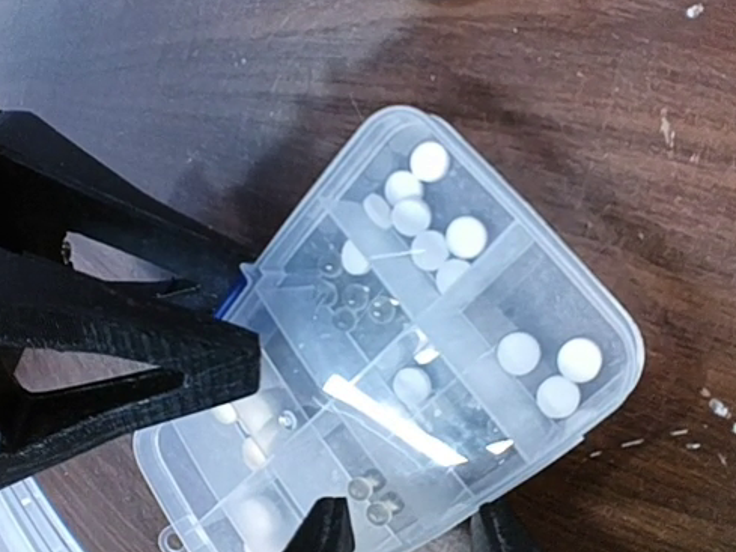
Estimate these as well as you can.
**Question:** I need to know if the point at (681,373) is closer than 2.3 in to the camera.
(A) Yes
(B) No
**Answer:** (B) No

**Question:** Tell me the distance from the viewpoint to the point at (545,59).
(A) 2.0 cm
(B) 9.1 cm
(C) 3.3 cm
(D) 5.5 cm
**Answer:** (B) 9.1 cm

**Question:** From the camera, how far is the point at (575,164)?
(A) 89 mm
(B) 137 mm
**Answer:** (A) 89 mm

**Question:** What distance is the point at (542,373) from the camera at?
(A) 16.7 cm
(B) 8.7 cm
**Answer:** (B) 8.7 cm

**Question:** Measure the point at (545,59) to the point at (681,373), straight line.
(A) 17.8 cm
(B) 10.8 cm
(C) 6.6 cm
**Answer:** (C) 6.6 cm

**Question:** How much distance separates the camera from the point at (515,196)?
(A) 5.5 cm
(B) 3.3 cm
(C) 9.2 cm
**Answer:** (C) 9.2 cm

